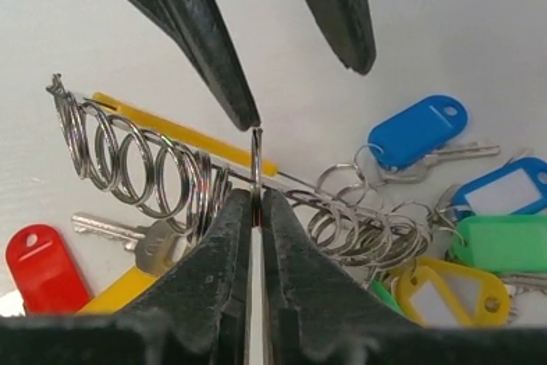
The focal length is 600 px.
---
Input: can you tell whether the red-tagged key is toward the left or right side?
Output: left
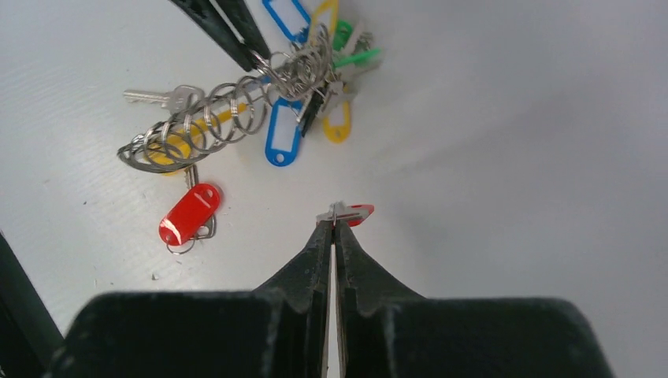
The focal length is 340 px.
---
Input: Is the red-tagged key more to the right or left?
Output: left
